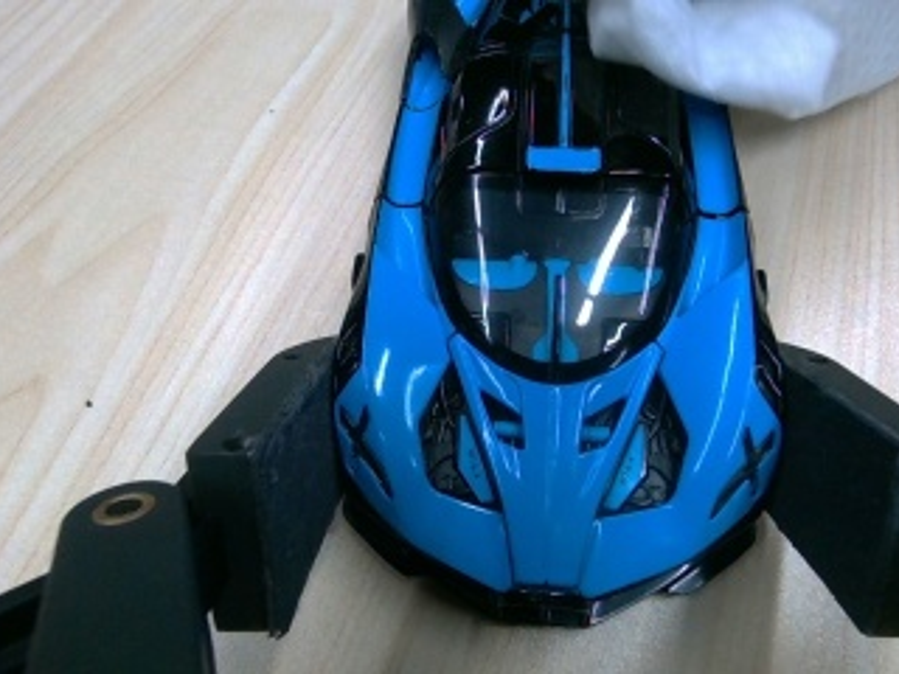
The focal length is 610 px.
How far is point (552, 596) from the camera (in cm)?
7.4
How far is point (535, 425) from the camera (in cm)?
7.7
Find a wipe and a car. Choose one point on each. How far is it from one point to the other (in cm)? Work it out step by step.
Wipe: pixel (782, 57), depth ≈ 9.9 cm
Car: pixel (554, 402), depth ≈ 7.8 cm
Offset across the image ≈ 6.7 cm
Depth offset = 9.9 − 7.8 = 2.1 cm
Straight-line distance = √(offset across the image² + depth offset²) = √(6.7² + 2.1²) = 7.0 cm
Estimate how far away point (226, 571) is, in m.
0.06
